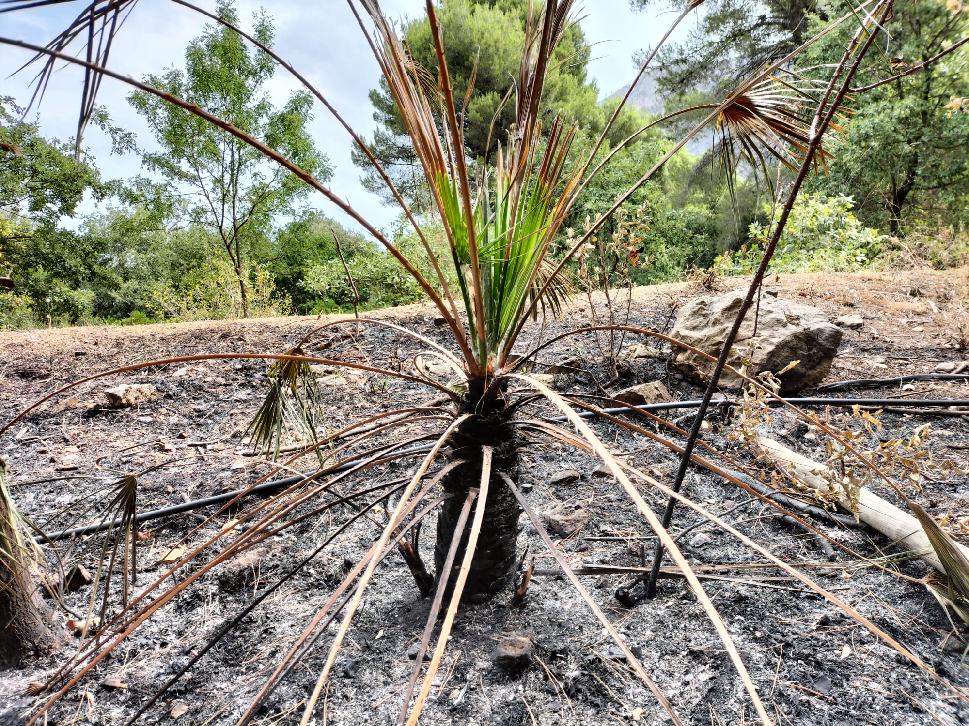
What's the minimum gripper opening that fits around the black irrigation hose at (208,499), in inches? Looks like 0.9 in.
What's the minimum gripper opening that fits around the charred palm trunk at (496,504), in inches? Looks like 6.0 in.
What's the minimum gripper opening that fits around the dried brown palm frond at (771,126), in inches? Looks like 11.8 in.
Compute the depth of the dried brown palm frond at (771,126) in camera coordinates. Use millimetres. 1343 mm, roughly.
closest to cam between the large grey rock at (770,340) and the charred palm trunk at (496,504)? Looks like the charred palm trunk.
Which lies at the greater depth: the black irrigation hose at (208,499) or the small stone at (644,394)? The small stone is further away.
